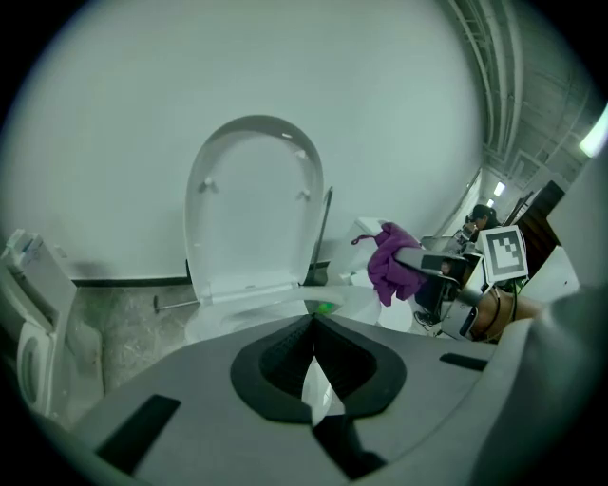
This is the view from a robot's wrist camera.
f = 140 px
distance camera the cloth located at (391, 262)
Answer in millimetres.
Its depth is about 205mm.
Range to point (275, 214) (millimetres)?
426mm.
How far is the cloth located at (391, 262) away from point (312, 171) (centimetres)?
That's roughly 32.2cm.
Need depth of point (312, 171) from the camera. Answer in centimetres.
Estimated at 38.9cm.
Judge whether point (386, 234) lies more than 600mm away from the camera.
no
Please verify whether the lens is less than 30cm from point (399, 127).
no
